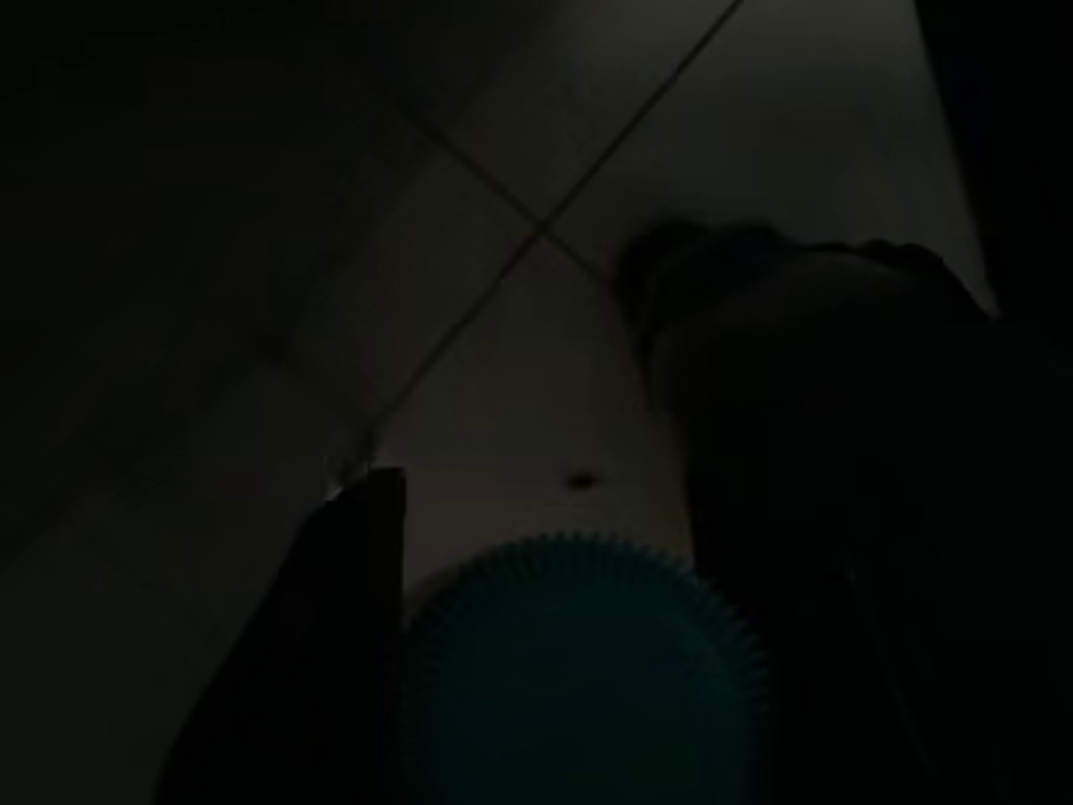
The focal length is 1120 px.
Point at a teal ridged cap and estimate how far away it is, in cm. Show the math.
Location: (582, 751)
Edges: (393, 748), (763, 764)
Size in pixels = √((763 - 393)² + (764 - 748)²) = 370 px
Physical size ≈ 2.6 cm
Depth = focal length × physical size / size in pixels = 1120 × 2.6 / 370 = 7.9 cm
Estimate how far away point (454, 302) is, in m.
0.631
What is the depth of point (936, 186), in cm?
61.4
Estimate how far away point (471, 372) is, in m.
0.639
